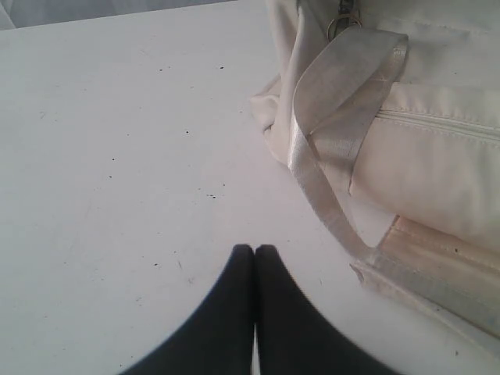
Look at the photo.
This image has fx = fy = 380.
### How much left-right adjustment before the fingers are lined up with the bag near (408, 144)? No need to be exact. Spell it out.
right: ten centimetres

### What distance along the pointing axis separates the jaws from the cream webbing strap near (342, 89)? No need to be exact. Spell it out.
seventeen centimetres

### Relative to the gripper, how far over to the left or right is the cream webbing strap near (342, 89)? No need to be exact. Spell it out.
right: six centimetres

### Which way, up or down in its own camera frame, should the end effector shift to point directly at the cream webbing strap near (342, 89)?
up

